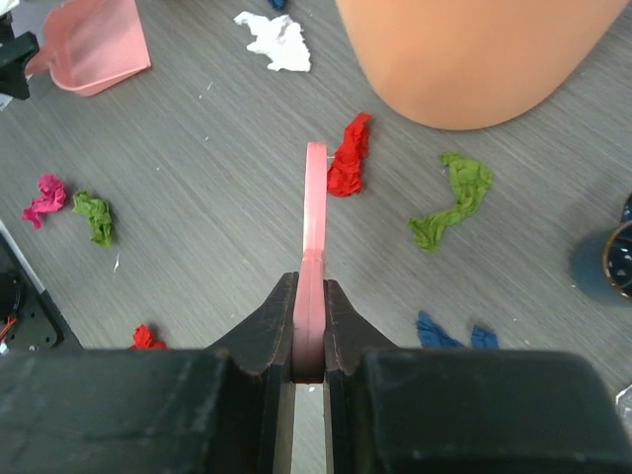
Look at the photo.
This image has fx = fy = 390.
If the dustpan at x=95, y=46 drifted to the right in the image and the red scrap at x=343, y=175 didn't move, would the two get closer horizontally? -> Yes
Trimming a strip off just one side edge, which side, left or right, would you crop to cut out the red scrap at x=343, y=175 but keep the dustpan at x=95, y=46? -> Right
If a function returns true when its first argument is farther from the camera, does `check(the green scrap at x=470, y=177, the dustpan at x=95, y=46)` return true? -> No
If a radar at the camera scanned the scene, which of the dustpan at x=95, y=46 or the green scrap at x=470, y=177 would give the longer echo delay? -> The dustpan
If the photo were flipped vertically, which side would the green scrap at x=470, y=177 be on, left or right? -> Right
